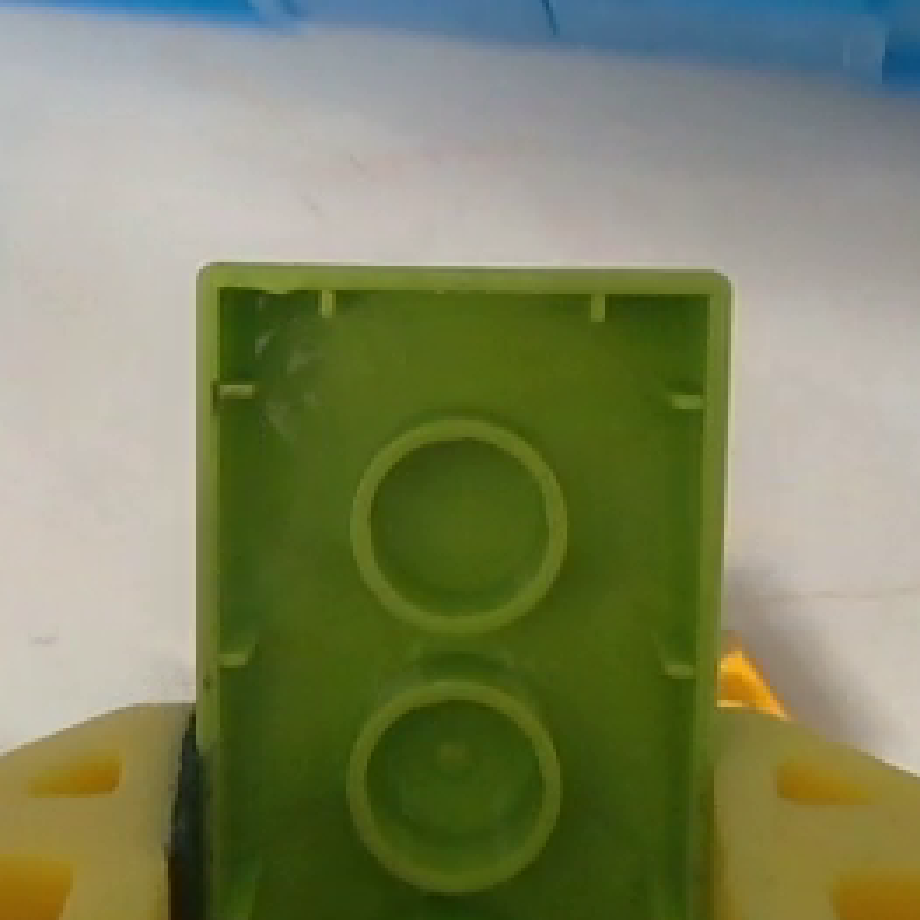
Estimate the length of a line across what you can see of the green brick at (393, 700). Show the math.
True size: about 3.0 cm
Edge pixels: (201, 699), (712, 703)
Size in pixels = sqrt((712 - 201)^2 + (703 - 699)^2) = 511 px
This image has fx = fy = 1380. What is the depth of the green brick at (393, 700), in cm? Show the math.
Depth = focal length * true size / size in pixels = 1380 * 3.0 / 511 = 8.1 cm
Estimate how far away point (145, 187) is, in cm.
23.4
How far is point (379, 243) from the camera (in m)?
0.226
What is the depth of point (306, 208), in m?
0.229
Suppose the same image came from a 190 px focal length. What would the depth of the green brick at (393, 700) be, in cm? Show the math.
Depth = focal length * true size / size in pixels = 190 * 3.0 / 511 = 1.1 cm
